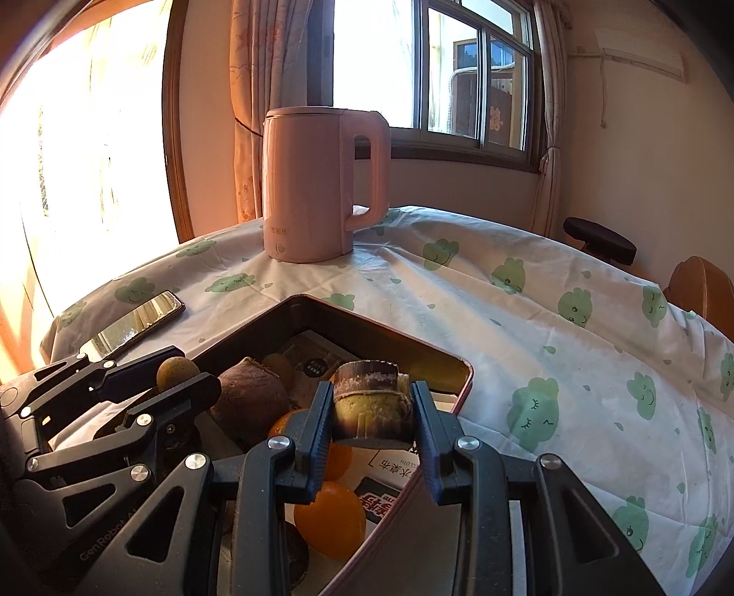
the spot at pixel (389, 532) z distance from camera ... 0.114 m.
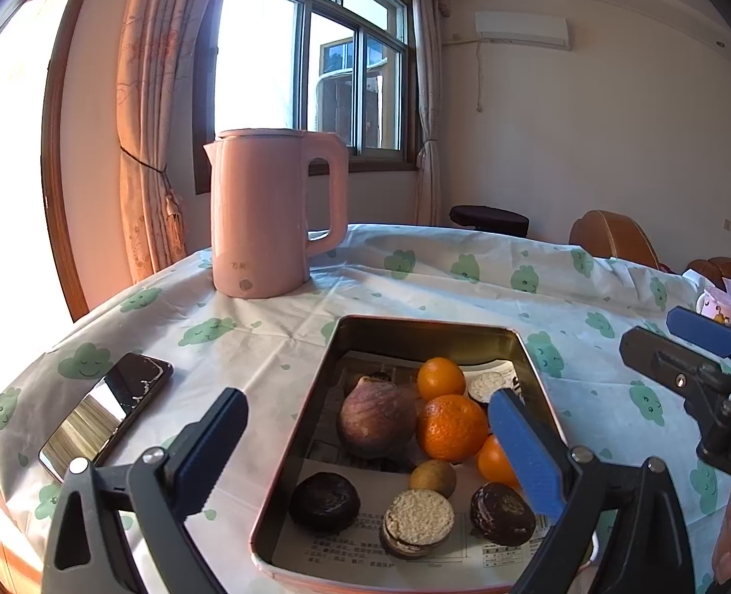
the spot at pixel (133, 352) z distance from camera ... 0.248 m.
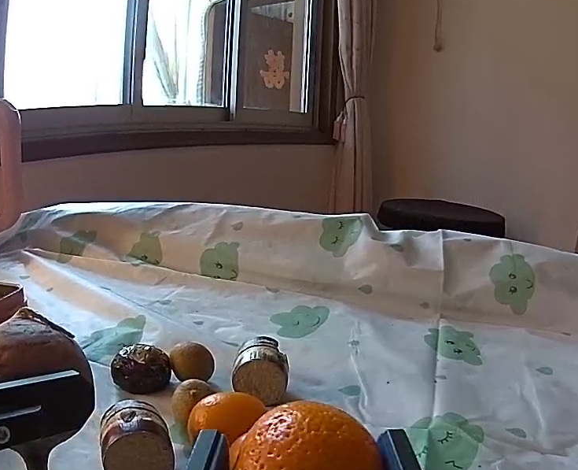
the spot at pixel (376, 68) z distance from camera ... 2.527 m.
